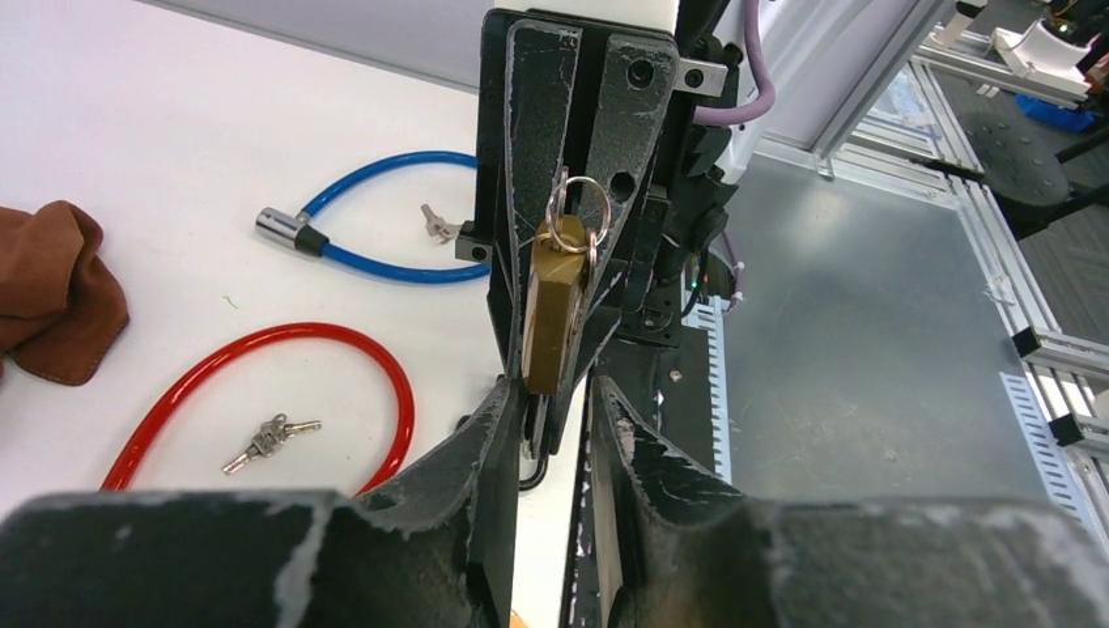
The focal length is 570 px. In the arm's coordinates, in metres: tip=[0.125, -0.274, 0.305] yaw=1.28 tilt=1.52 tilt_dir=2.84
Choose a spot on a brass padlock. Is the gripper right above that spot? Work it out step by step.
Brass padlock: pixel (560, 267)
Spot straight below the gripper: (555, 386)
Error right in the image: about -0.006 m
Error up in the image: about 0.007 m
Image right, in the arm's axes = (cos(yaw), sin(yaw)) = (cos(1.28), sin(1.28)) = (0.287, 0.958)
Image up, in the arm's axes = (-sin(yaw), cos(yaw)) = (-0.958, 0.287)
Move = error right * image right + error up * image up = -0.006 * (0.287, 0.958) + 0.007 * (-0.958, 0.287) = (-0.008, -0.004) m
New position = tip + move = (0.125, -0.274) + (-0.008, -0.004) = (0.117, -0.278) m
Length of the move = sqrt((-0.008)^2 + (-0.004)^2) = 0.009 m
Lined up (within 0.02 m)? 0.009 < 0.02, so yes
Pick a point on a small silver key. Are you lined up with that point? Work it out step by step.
Small silver key: pixel (279, 431)
Spot straight below the gripper: (555, 386)
Error right in the image: about -0.153 m
Error up in the image: about 0.102 m (measured parallel to the ground, though from here the point appears below the landing spot)
Image right, in the arm's axes = (cos(yaw), sin(yaw)) = (cos(1.28), sin(1.28)) = (0.287, 0.958)
Image up, in the arm's axes = (-sin(yaw), cos(yaw)) = (-0.958, 0.287)
Move = error right * image right + error up * image up = -0.153 * (0.287, 0.958) + 0.102 * (-0.958, 0.287) = (-0.142, -0.117) m
New position = tip + move = (0.125, -0.274) + (-0.142, -0.117) = (-0.017, -0.391) m
Length of the move = sqrt((-0.142)^2 + (-0.117)^2) = 0.184 m
Lined up (within 0.02 m)? 0.184 >= 0.02, so no
